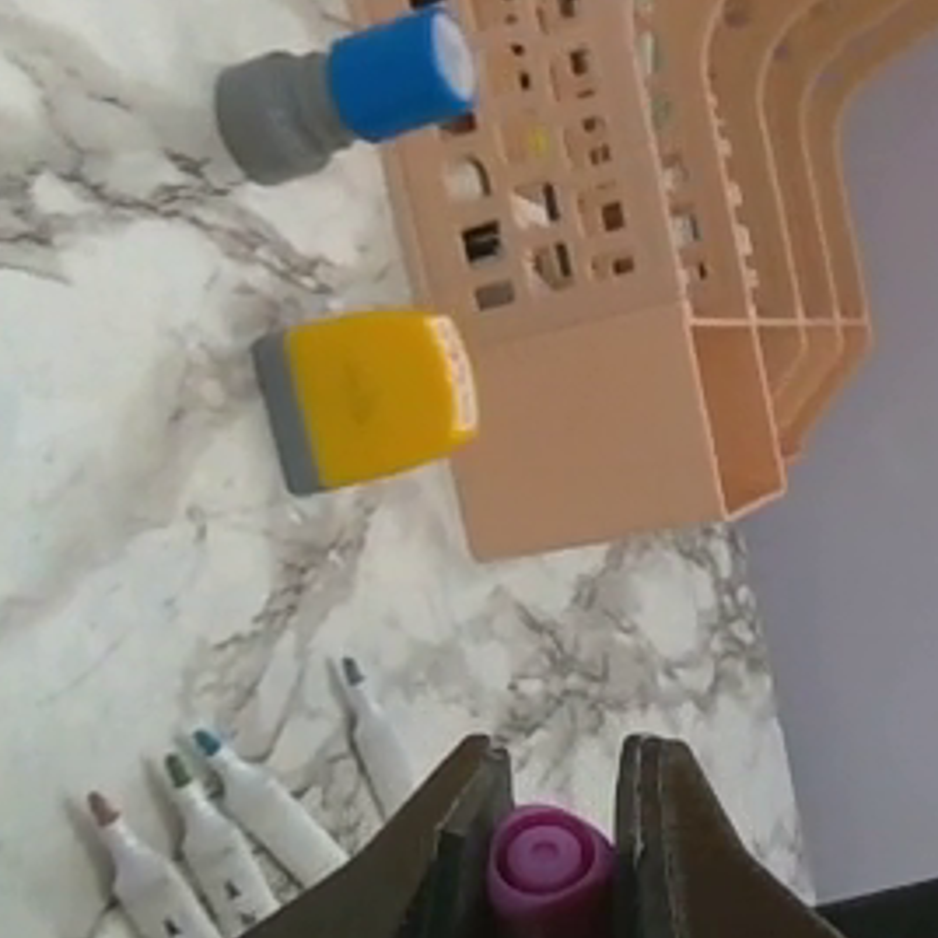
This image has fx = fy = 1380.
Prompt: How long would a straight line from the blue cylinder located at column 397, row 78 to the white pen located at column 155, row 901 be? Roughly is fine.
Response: My estimate is 21 centimetres.

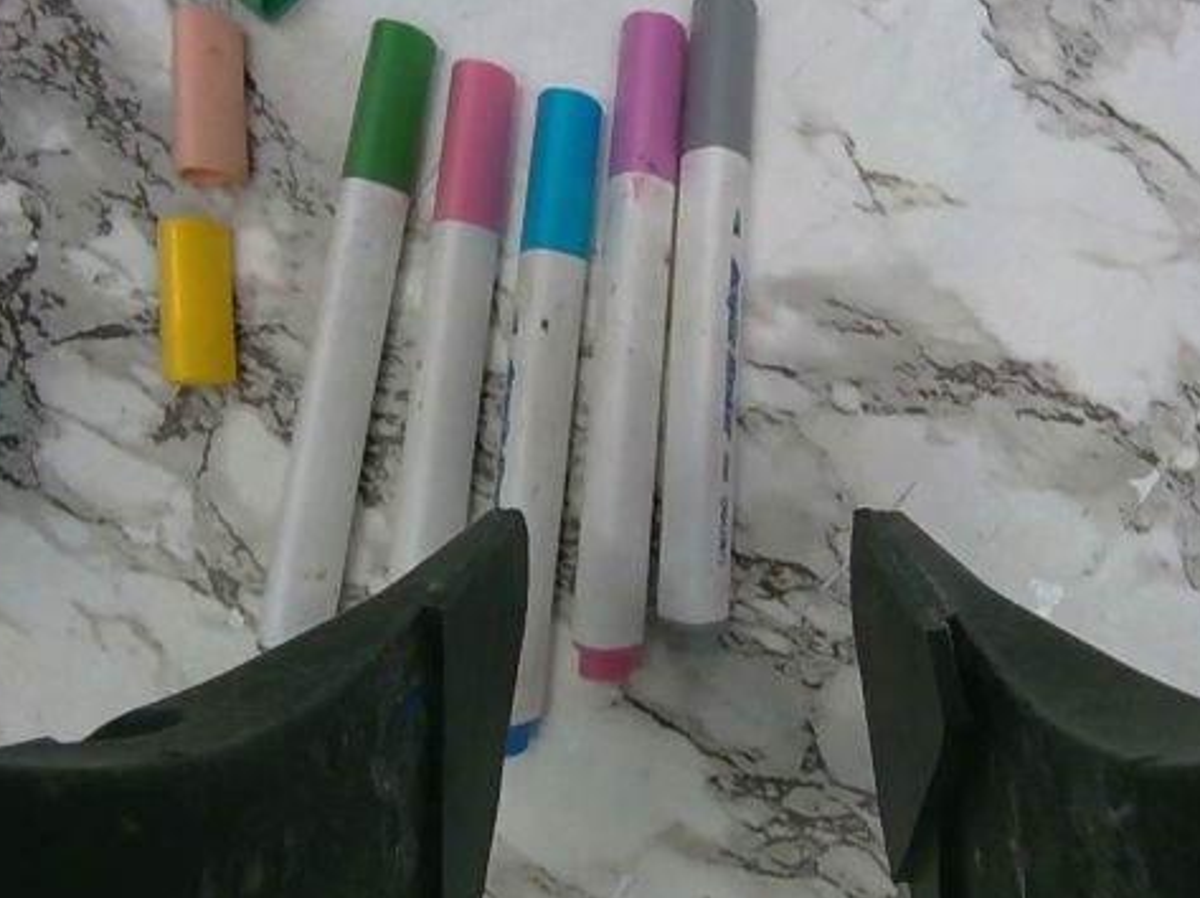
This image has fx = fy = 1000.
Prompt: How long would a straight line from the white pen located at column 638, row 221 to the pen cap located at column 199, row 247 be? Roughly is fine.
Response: My estimate is 8 centimetres.

